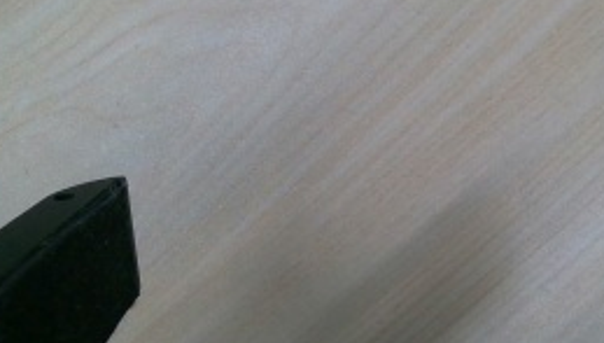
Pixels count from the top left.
Pixel (82, 155) and pixel (54, 213) differ in depth, and the closer of them is pixel (54, 213).
In camera coordinates, pixel (446, 19) has a depth of 0.135 metres.
The camera is separated from pixel (353, 180) by 0.133 metres.
Along the camera's viewing axis, pixel (488, 220) is 0.129 metres out.
The vector from pixel (446, 19) to pixel (488, 220) has a length of 0.055 metres.
In camera coordinates, pixel (556, 159) has a depth of 0.129 metres.
